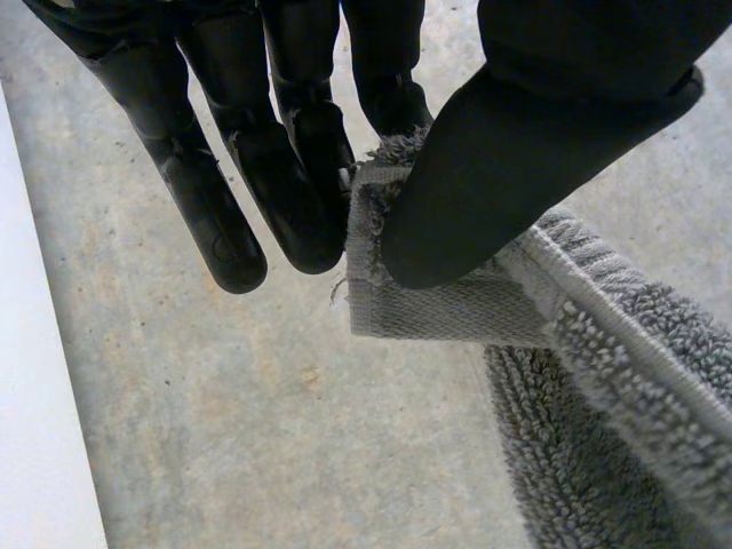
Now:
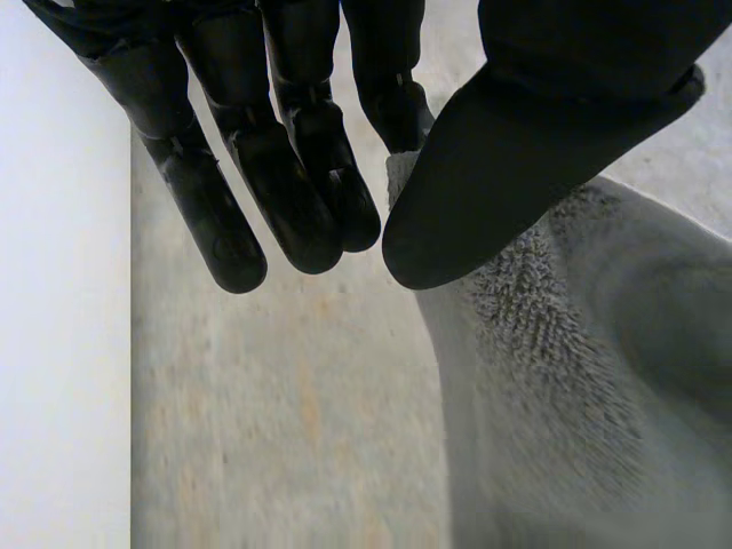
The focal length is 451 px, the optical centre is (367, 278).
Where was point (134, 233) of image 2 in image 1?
[15, 127]
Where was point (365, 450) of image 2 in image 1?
[258, 307]
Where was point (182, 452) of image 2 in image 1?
[104, 321]
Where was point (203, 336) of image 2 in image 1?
[107, 225]
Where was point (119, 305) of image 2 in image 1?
[17, 200]
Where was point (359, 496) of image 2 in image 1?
[255, 341]
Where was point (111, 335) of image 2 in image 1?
[16, 228]
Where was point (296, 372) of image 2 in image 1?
[196, 251]
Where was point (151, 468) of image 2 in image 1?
[79, 336]
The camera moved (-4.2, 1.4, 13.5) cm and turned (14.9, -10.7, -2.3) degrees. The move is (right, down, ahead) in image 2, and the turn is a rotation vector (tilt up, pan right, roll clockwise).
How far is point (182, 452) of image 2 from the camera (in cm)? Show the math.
In image 1: (104, 321)
Lens distortion: small
With the camera's turn undone = (104, 321) rotated by (-14.9, 10.7, 2.3) degrees = (193, 427)
Shift in y = 427 - 452 = -25 px
Pixels from centre = 427 - 278 = 149 px
Depth = (focal length * move down - pixels from centre * move ahead) / shift = (451 * 1.4 - 149 * 13.5) / (-25) = (631.4 - 2011.5) / (-25) = -1380.1 / (-25) = 55.2 cm
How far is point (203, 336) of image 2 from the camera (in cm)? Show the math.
In image 1: (107, 225)
Lens distortion: small
With the camera's turn undone = (107, 225) rotated by (-14.9, 10.7, 2.3) degrees = (209, 335)
Shift in x = 209 - 203 = 6 px, too small to triangulate
Depth ~ 61.6 cm
